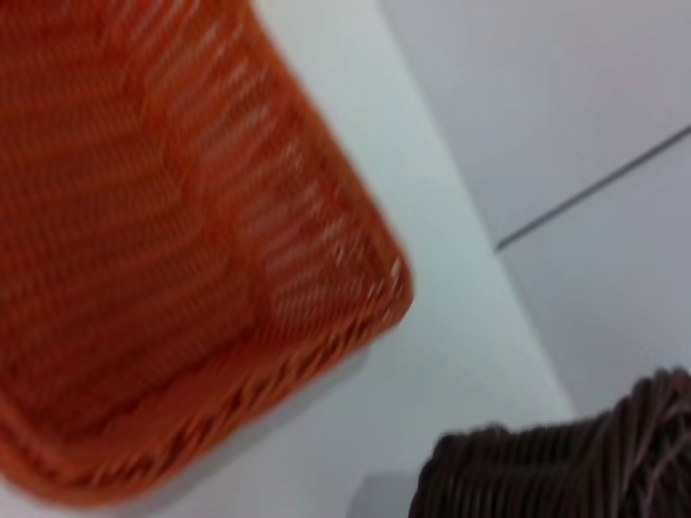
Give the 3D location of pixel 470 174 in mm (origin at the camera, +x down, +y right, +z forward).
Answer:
(-69, 94, 526)

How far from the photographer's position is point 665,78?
15.85 inches

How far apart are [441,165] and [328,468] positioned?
270 millimetres

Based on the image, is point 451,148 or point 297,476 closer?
point 297,476

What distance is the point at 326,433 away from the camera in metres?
0.375

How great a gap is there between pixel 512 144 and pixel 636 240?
114mm

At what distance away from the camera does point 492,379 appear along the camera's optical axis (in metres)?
0.466

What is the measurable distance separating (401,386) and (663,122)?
23.2cm

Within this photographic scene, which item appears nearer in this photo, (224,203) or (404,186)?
(224,203)

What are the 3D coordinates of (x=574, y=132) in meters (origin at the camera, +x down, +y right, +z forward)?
(-0.088, 0.153, 0.453)

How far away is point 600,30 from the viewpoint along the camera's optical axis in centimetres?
42.7

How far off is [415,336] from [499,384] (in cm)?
7.7

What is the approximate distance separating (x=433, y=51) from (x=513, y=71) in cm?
7.8

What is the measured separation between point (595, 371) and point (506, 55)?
243mm

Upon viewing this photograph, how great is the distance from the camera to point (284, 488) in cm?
34.9

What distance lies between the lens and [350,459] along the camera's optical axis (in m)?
0.377

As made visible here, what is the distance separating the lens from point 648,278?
0.444 m

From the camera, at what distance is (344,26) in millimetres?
542

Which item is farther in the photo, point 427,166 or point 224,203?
point 427,166

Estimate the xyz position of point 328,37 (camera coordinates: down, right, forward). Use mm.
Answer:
(-179, -19, 525)

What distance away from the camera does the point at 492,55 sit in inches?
19.32
